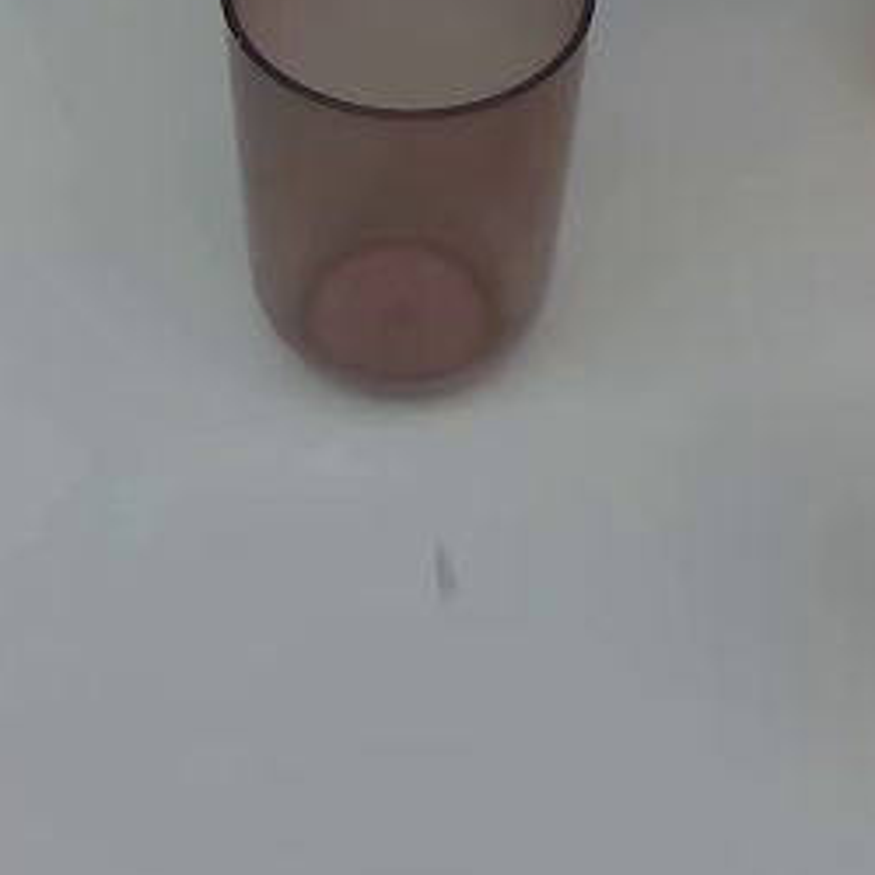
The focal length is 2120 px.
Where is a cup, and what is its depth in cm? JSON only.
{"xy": [407, 1], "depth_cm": 42.8}
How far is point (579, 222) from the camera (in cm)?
48.7
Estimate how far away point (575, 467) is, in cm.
44.4
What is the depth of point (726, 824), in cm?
39.3
